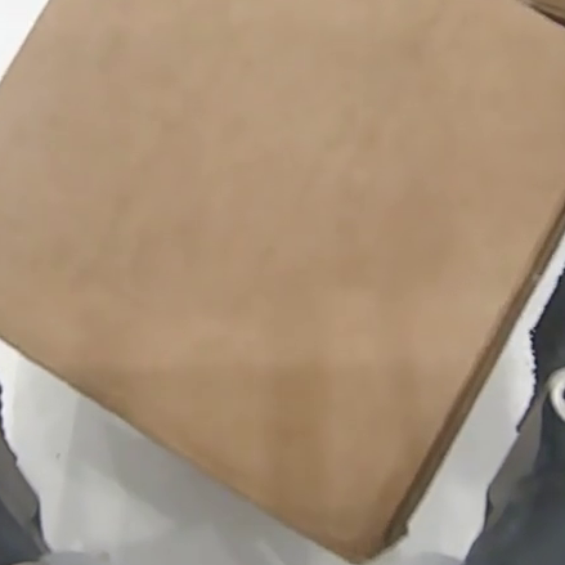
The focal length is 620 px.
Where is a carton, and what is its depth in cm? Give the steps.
Pixel: (297, 155)
Endpoints: (22, 46), (522, 312)
Size in pixels = √((522 - 22)² + (312 - 46)²) = 566 px
True size ≈ 8.9 cm
Depth = focal length × true size / size in pixels = 620 × 8.9 / 566 = 9.7 cm
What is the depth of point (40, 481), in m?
0.151
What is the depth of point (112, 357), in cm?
8.8
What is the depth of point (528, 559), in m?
0.065
